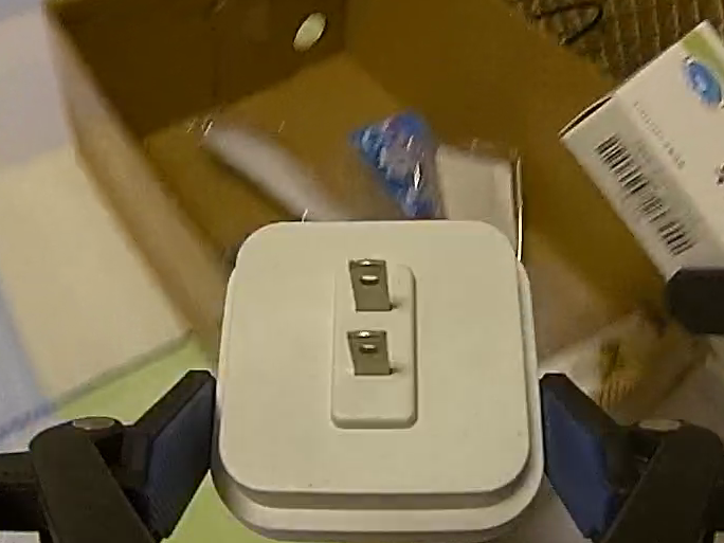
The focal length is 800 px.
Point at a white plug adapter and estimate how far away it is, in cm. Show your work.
Position in the image: (376, 408)
Opposite edges: (218, 381), (537, 381)
Size in the image = 537 - 218 = 319 px
True size ~ 5.3 cm
Distance from the camera = focal length * true size / size in the image = 800 * 5.3 / 319 = 13.3 cm
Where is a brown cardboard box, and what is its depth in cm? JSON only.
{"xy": [164, 44], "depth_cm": 45.6}
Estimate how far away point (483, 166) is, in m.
0.440
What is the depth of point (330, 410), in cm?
12.3
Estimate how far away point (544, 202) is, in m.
0.446
